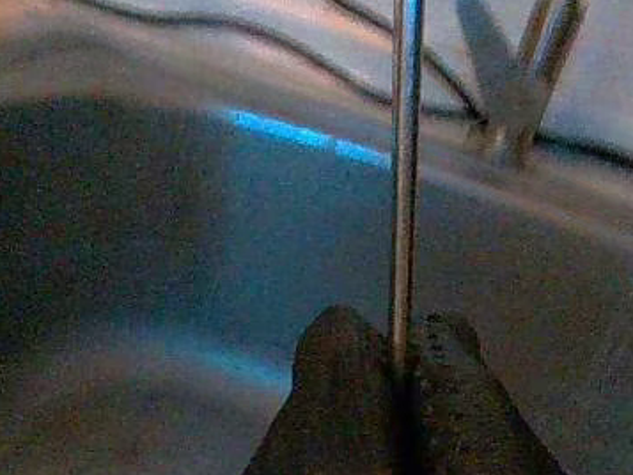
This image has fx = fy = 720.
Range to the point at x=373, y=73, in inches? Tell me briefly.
The camera is separated from the point at x=373, y=73 by 17.0 in.

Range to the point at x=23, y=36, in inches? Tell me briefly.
The camera is separated from the point at x=23, y=36 by 15.3 in.

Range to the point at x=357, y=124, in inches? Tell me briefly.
The camera is separated from the point at x=357, y=124 by 15.7 in.

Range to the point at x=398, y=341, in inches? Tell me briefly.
The camera is separated from the point at x=398, y=341 by 3.3 in.

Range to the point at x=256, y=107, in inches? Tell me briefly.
The camera is separated from the point at x=256, y=107 by 15.3 in.

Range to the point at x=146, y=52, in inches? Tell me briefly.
The camera is separated from the point at x=146, y=52 by 16.3 in.

